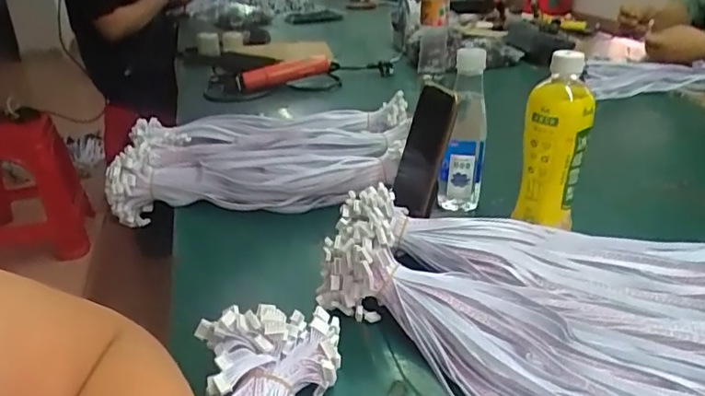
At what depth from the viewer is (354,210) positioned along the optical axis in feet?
1.87

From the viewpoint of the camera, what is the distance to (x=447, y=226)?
0.57 meters

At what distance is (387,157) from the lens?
73.6 cm

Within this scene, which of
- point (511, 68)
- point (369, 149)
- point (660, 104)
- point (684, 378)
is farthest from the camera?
point (511, 68)

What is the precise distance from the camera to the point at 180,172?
2.396 ft

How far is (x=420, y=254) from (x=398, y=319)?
9.6cm

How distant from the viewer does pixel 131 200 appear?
0.71m

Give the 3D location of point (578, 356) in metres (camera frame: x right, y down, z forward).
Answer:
(0.168, 0.118, 0.413)

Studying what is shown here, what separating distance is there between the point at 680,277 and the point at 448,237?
21.4cm

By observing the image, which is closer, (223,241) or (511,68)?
(223,241)

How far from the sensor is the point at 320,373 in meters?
0.40

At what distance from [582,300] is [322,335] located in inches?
9.12

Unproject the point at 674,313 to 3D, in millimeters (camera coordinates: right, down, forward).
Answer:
(268, 96, 464)

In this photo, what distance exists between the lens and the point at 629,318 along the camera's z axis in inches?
17.69

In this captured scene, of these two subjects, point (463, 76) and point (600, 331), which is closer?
point (600, 331)

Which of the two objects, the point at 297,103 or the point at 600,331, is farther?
the point at 297,103

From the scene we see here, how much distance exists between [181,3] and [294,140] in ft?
4.99

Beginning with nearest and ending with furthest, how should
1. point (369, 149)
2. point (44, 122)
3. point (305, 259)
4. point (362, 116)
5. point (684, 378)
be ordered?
point (684, 378) → point (305, 259) → point (369, 149) → point (362, 116) → point (44, 122)

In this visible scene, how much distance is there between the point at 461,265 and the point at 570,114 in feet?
0.57

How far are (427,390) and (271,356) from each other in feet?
0.42

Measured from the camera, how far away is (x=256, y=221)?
68.9cm

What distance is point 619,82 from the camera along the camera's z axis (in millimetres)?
1087

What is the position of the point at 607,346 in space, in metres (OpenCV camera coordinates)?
(0.193, 0.113, 0.422)
